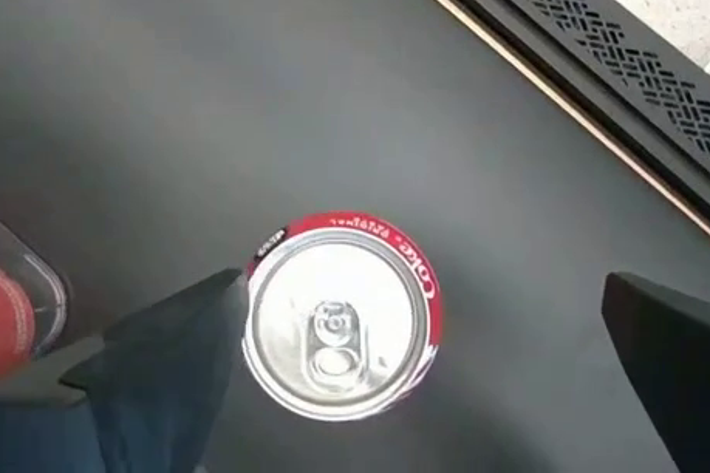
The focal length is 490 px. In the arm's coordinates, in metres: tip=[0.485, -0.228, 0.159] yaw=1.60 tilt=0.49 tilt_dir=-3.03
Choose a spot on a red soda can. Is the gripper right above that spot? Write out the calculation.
Red soda can: pixel (339, 314)
Spot straight below the gripper: (423, 278)
Error right in the picture ≈ -0.022 m
Error up in the picture ≈ -0.009 m
Picture right, in the arm's axes = (cos(yaw), sin(yaw)) = (cos(1.60), sin(1.60)) = (-0.029, 1.000)
Picture up, in the arm's axes = (-sin(yaw), cos(yaw)) = (-1.000, -0.029)
Move = error right × picture right + error up × picture up = -0.022 × (-0.029, 1.000) + (-0.009) × (-1.000, -0.029) = (0.010, -0.022) m
New position = tip + move = (0.485, -0.228) + (0.010, -0.022) = (0.495, -0.250) m
Length of the move = √(0.010² + (-0.022)²) = 0.024 m
Lined up (within 0.02 m)? 0.024 ≥ 0.02, so no
